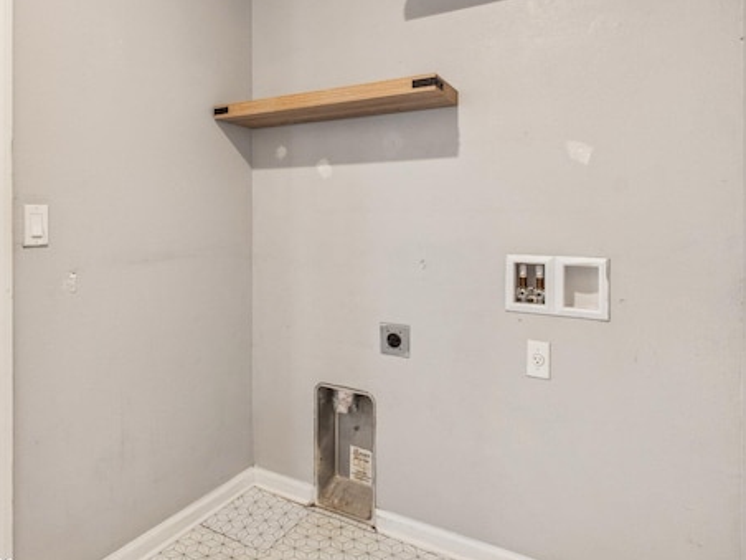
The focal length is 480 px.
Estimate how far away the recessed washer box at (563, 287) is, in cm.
147.9
